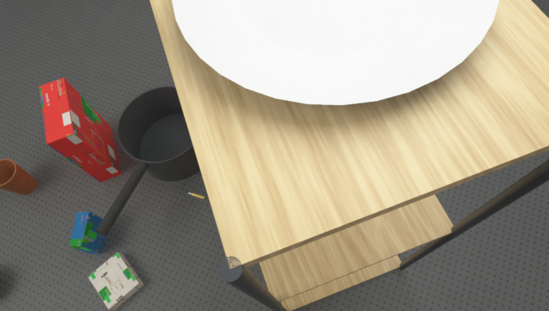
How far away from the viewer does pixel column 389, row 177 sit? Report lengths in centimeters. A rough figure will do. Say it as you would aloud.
Twenty-one centimetres.
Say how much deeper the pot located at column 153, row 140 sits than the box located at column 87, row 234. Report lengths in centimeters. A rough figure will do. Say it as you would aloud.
Seventeen centimetres.
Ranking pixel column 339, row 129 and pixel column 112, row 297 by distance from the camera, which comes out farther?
Pixel column 112, row 297.
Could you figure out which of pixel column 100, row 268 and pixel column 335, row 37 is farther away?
Pixel column 100, row 268.
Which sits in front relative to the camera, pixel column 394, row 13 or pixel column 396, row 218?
Pixel column 394, row 13.
